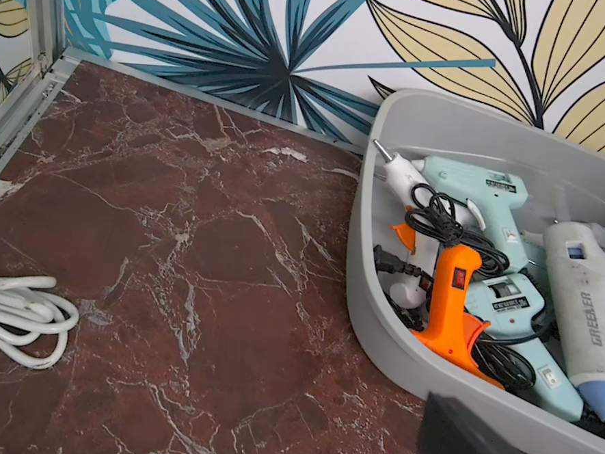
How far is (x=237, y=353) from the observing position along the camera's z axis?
40.8 centimetres

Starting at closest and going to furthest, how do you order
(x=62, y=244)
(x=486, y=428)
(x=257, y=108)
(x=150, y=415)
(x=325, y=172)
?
(x=486, y=428) → (x=150, y=415) → (x=62, y=244) → (x=325, y=172) → (x=257, y=108)

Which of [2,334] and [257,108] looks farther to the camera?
[257,108]

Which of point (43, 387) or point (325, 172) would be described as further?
point (325, 172)

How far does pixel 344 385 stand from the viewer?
433mm

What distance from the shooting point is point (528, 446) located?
437 mm

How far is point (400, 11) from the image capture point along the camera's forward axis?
1.648 ft

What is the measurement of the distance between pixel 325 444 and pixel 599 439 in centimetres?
18.0

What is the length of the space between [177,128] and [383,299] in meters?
0.29

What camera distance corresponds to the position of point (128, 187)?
1.480 feet

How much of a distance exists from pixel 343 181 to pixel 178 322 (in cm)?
26.2

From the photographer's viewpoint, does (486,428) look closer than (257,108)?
Yes

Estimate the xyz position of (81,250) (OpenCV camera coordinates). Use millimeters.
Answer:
(-202, 22, 396)

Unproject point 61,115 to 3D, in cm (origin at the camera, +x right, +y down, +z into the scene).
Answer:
(-27.1, -11.5, 46.5)

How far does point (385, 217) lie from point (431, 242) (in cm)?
6.2

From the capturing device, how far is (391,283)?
0.48 meters

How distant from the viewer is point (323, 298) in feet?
1.54

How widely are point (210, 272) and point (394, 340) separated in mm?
168

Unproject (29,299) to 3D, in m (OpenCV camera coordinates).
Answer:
(-0.204, 0.052, 0.319)

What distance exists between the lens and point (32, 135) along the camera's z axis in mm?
436

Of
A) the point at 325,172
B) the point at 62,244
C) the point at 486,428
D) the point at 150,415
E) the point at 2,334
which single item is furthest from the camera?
the point at 325,172

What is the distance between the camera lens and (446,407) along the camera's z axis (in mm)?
101

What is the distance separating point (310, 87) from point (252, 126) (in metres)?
0.09
